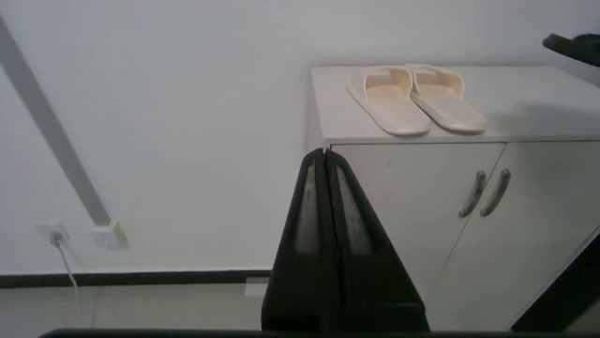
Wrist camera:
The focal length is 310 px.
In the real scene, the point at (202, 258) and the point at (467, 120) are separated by 74.2 centimeters, point to point.
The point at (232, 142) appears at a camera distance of 63.4 centimeters.
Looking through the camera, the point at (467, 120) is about 36.1 centimeters away.
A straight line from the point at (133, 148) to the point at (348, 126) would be 47.7 centimeters long.
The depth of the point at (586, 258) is 52.7 centimeters.
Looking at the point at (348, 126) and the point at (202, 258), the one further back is the point at (202, 258).
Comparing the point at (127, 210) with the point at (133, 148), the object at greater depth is the point at (127, 210).
